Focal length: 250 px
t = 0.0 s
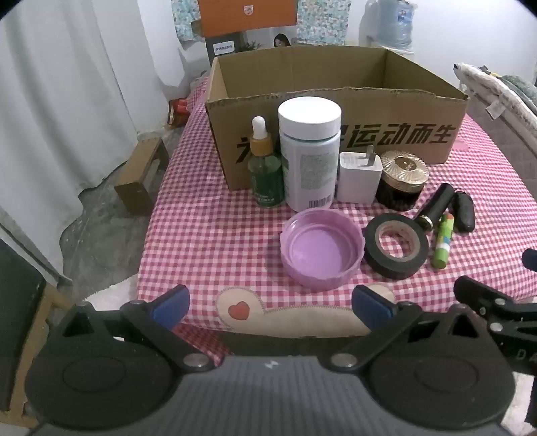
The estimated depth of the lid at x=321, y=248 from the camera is 232 millimeters.
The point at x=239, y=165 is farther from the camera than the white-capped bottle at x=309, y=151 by 65 millimeters.
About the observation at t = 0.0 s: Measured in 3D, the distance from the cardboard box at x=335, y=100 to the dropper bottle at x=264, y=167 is 95 millimeters.
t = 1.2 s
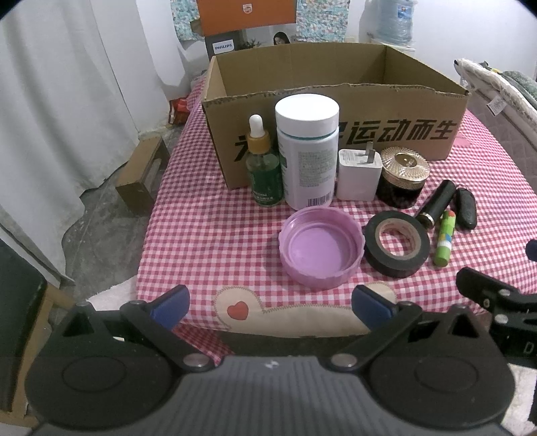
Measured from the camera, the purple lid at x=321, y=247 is 230 millimeters away.
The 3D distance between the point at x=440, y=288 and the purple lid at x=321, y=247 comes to 124 millimeters.
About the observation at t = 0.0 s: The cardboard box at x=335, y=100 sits 209 millimeters from the camera.
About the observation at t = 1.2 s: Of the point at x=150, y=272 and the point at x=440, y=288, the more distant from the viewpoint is the point at x=150, y=272.
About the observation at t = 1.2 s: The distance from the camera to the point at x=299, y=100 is 190 millimeters.
